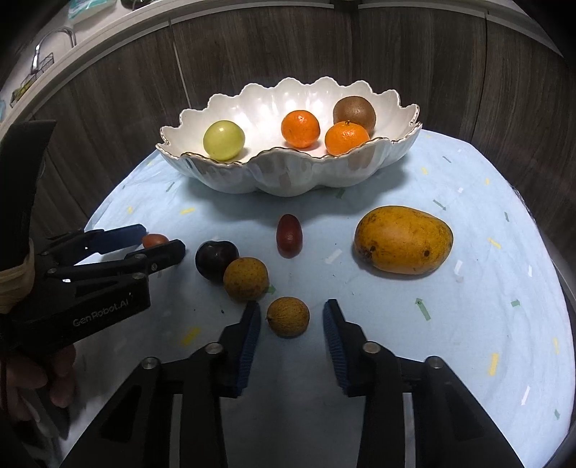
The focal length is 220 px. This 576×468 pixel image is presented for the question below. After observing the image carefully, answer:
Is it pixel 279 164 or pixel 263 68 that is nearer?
pixel 279 164

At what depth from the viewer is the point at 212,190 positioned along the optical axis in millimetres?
213

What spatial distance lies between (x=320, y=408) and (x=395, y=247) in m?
0.097

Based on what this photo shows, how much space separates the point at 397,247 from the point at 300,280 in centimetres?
6.4

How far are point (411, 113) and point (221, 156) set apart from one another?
209mm

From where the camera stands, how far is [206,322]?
128 millimetres

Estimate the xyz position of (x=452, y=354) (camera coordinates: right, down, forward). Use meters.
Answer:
(0.095, 0.063, 0.094)

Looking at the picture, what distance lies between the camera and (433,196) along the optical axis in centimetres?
18.1

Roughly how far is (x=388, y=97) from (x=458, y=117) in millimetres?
210

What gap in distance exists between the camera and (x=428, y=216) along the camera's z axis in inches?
5.01

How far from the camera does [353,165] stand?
0.442 feet

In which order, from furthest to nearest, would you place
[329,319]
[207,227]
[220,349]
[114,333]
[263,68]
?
[263,68] → [207,227] → [114,333] → [329,319] → [220,349]

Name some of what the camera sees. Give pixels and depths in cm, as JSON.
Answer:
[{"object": "dark red oblong fruit", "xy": [289, 235], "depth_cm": 14.9}, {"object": "small brown fruit", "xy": [288, 317], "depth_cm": 10.9}, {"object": "yellow-brown round fruit", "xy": [246, 278], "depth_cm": 12.4}, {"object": "light blue cloth", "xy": [468, 288], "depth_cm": 11.8}, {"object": "dark plum", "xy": [217, 259], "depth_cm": 13.5}, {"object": "white scalloped bowl", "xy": [288, 180], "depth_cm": 14.0}]

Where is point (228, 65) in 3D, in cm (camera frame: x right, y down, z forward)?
(-14.2, -40.9, 35.5)

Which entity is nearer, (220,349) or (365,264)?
(220,349)

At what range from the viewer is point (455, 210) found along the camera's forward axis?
0.166m

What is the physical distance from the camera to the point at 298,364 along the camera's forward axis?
0.108m

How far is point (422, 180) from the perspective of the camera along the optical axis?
0.650 ft
